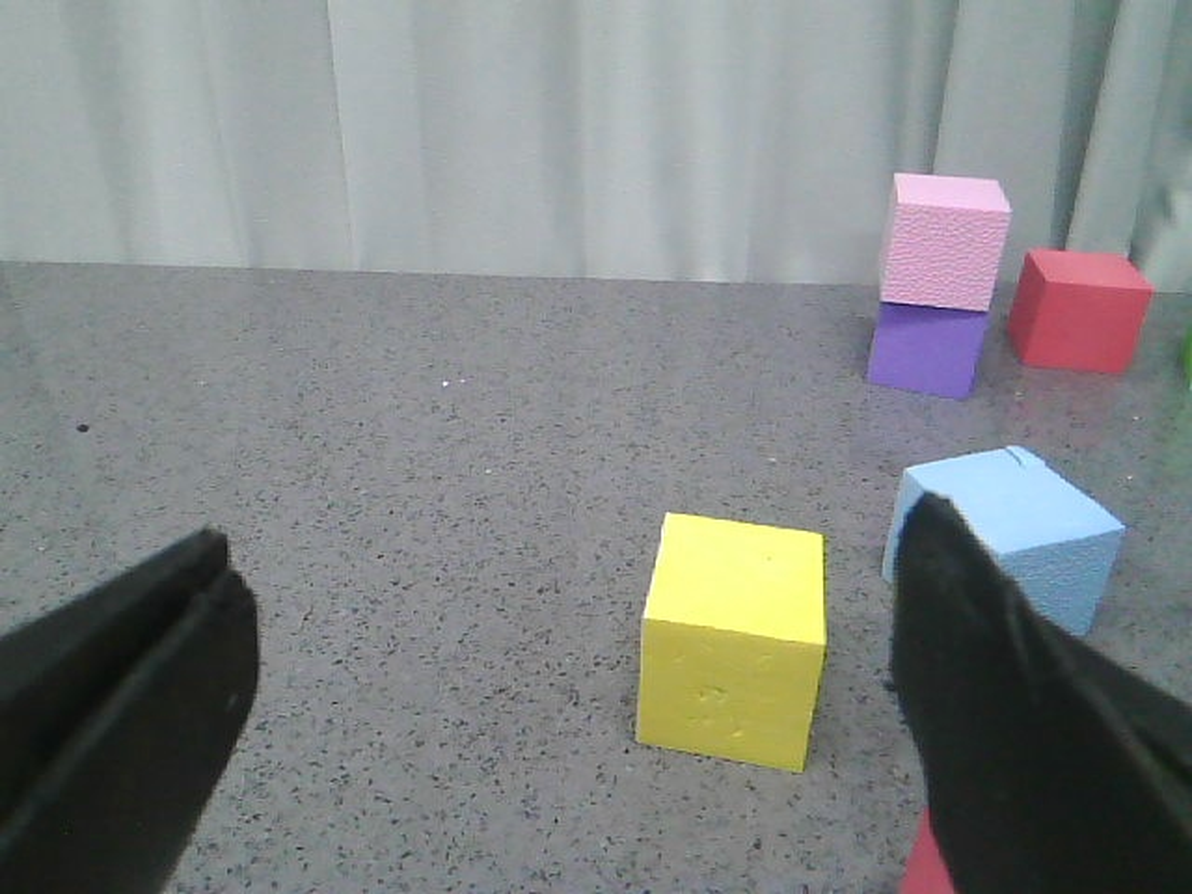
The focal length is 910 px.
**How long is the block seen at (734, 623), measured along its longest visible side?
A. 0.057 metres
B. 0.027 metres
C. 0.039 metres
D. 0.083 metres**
D. 0.083 metres

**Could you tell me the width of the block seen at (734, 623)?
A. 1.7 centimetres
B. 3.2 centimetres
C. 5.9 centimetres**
C. 5.9 centimetres

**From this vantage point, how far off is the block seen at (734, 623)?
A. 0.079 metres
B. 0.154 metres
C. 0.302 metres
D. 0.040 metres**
C. 0.302 metres

